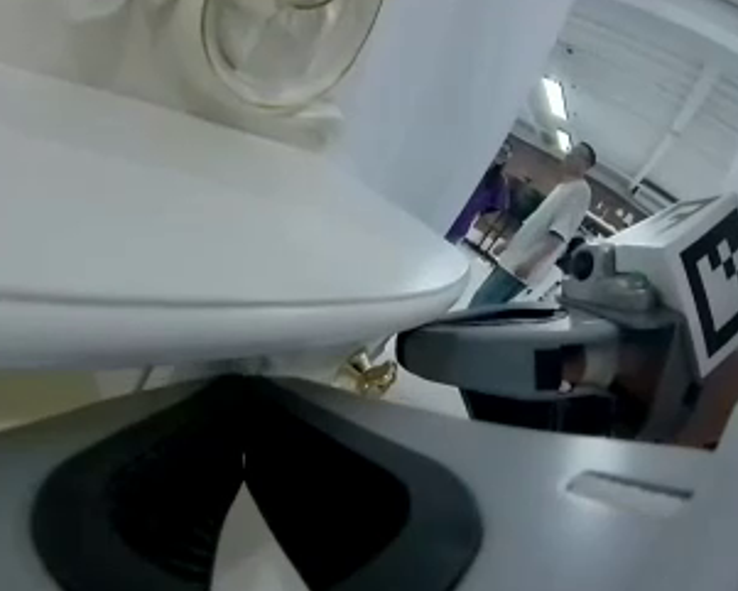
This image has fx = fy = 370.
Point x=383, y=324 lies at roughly 12 centimeters from the camera.
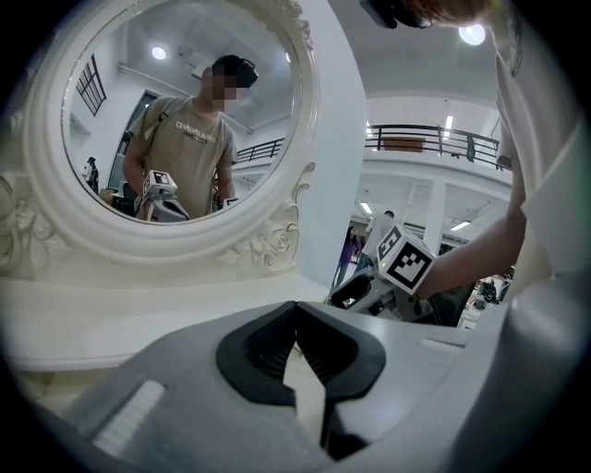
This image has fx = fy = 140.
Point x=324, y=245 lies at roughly 65 centimeters from the camera.
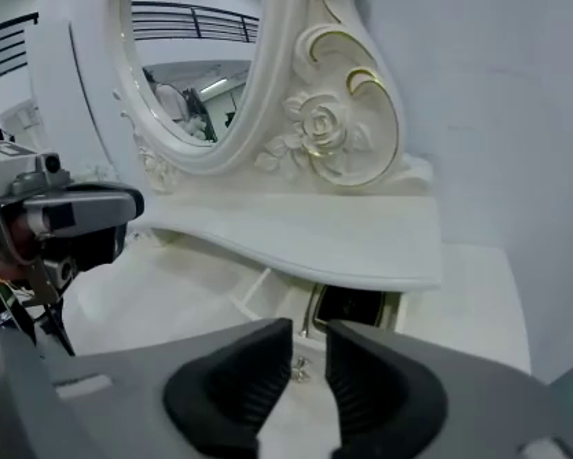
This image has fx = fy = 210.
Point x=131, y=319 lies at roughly 32 centimeters from the camera.
